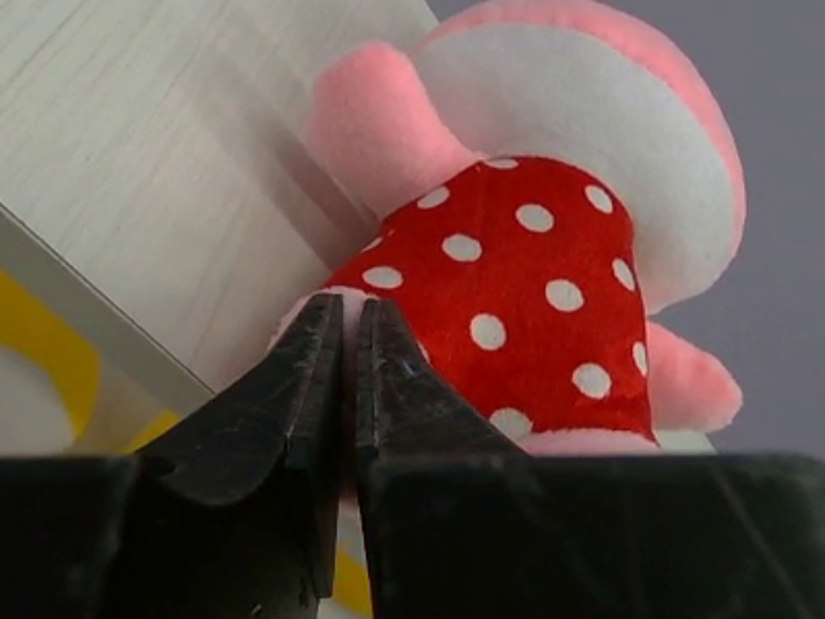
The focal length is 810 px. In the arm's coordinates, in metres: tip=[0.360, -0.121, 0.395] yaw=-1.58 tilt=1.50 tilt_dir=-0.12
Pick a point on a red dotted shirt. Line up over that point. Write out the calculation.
Red dotted shirt: at (507, 268)
Going straight down, the gripper lands at: (207, 360)
Offset right in the image ≈ 0.028 m
Offset up in the image ≈ 0.016 m
Image right, in the arm's axes = (cos(yaw), sin(yaw)) = (cos(-1.58), sin(-1.58)) = (-0.009, -1.000)
Image up, in the arm's axes = (-sin(yaw), cos(yaw)) = (1.000, -0.009)
Move = offset right × image right + offset up × image up = 0.028 × (-0.009, -1.000) + 0.016 × (1.000, -0.009) = (0.016, -0.028) m
Target = tip + move = (0.360, -0.121) + (0.016, -0.028) = (0.376, -0.149) m
Distance to move = √(0.016² + (-0.028)²) = 0.032 m
Lined up before moving (within 0.02 m)? 0.032 ≥ 0.02, so no
